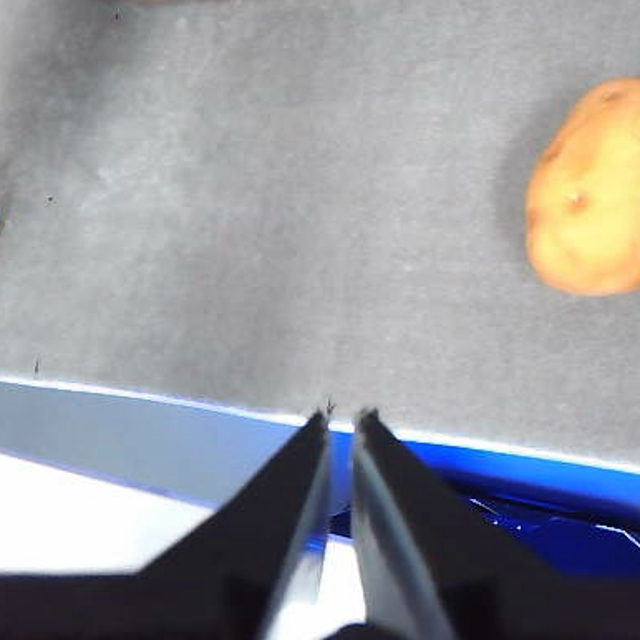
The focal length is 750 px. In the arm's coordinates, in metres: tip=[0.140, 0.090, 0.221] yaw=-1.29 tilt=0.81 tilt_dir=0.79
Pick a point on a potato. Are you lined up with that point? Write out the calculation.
Potato: pixel (617, 186)
Where the gripper would land if lowered vertically: (578, 487)
Gap right in the picture ≈ 0.035 m
Gap up in the picture ≈ 0.107 m
Picture right, in the arm's axes = (cos(yaw), sin(yaw)) = (cos(-1.29), sin(-1.29)) = (0.277, -0.961)
Picture up, in the arm's axes = (-sin(yaw), cos(yaw)) = (0.961, 0.277)
Move = gap right · picture right + gap up · picture up = 0.035 · (0.277, -0.961) + 0.107 · (0.961, 0.277) = (0.113, -0.004) m
Goal = tip + move = (0.140, 0.090) + (0.113, -0.004) = (0.253, 0.086) m
Distance to move = √(0.113² + (-0.004)²) = 0.113 m
Lined up (within 0.02 m)? 0.113 ≥ 0.02, so no
